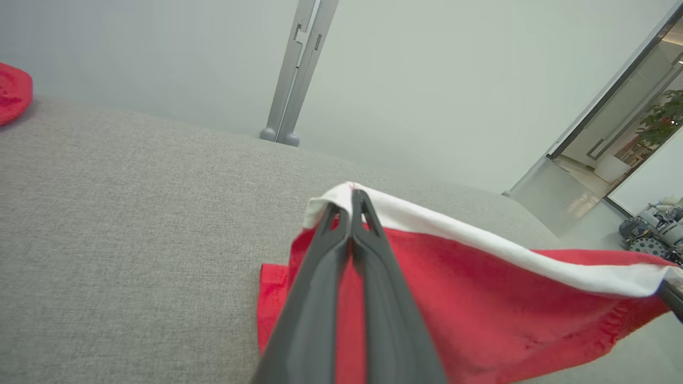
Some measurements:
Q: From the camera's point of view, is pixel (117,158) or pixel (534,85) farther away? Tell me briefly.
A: That's pixel (534,85).
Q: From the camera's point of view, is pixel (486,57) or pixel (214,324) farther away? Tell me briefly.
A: That's pixel (486,57).
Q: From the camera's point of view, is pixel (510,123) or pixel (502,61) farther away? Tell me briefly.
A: That's pixel (510,123).
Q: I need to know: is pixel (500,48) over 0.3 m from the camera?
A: Yes
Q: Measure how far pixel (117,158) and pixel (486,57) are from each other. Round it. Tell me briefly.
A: I get 0.83 m.
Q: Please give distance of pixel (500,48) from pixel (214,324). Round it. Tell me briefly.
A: They're about 0.87 m apart.
